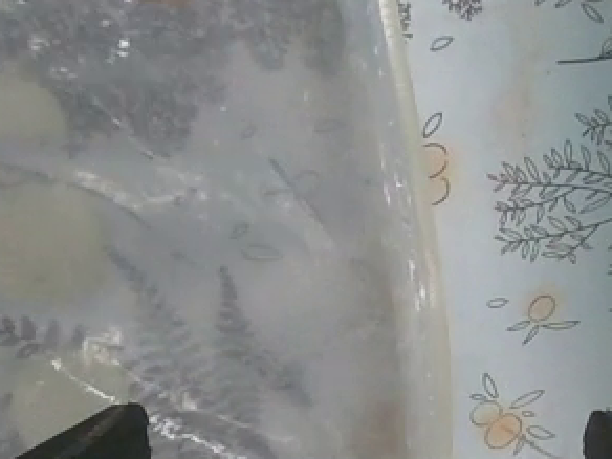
Q: Work out how far the surface at [269, 82] is from the surface at [409, 283]. Roughly is fine.
A: 0.07 m
Q: Distance, the surface at [512, 198] to the surface at [143, 110]? Roughly is fine.
A: 0.10 m
Q: Measure the straight-line distance from the surface at [214, 231] to the surface at [233, 51]. Roughly is fine.
A: 0.04 m
Q: How far off is the surface at [233, 51] from whoever took this picture? Roughly is fine.
A: 0.19 m
Q: depth of the surface at [512, 198]
Roughly is fine.
A: 0.22 m
Q: From where this photo was taken, how far away is the surface at [504, 32]? Roughly is fine.
A: 0.20 m
Q: From the camera, how far is the surface at [409, 283]? Roughly is fine.
A: 0.22 m
Q: How far away does the surface at [143, 110] sit from the point where this was shot? Roughly is fine.
A: 0.19 m
